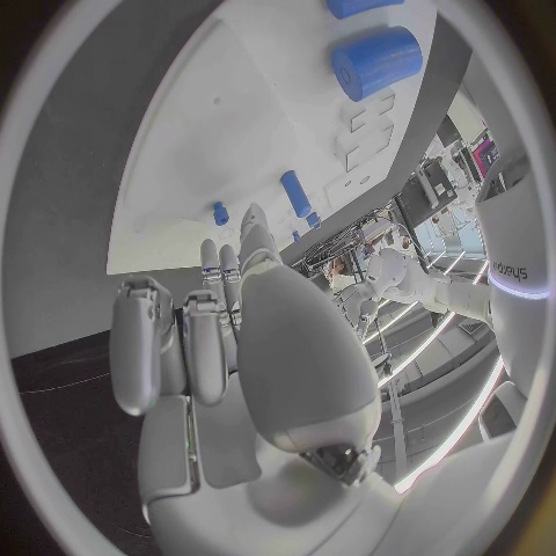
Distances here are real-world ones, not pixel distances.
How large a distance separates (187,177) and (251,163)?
0.059m

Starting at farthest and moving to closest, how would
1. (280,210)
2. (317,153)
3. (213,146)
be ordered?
(280,210) → (317,153) → (213,146)

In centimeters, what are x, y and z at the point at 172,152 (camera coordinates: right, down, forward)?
(-6.9, -6.8, 8.0)

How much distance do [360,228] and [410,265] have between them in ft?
1.364

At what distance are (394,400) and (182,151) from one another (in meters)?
3.539

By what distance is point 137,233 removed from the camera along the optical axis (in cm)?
11.9

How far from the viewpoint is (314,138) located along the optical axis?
0.129 m

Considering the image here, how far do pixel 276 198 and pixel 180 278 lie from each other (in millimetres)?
220

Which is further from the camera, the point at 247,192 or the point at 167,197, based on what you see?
the point at 247,192

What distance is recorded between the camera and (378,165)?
0.738 ft

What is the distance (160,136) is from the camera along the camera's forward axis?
2.60 inches

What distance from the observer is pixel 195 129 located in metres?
0.077

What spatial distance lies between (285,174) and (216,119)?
8.7cm

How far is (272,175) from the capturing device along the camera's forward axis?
0.156 m

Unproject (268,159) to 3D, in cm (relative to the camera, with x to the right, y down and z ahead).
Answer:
(-0.5, -9.0, 13.3)

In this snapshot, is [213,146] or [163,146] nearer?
[163,146]

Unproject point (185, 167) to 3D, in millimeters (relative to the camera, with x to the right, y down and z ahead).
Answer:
(-66, -68, 97)

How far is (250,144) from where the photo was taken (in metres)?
0.109

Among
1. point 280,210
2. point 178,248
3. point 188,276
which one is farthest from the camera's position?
point 188,276

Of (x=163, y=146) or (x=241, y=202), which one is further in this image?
(x=241, y=202)

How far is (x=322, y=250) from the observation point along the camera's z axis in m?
0.780

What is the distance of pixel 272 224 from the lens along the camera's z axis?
267 millimetres

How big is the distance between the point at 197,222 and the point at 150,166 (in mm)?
87
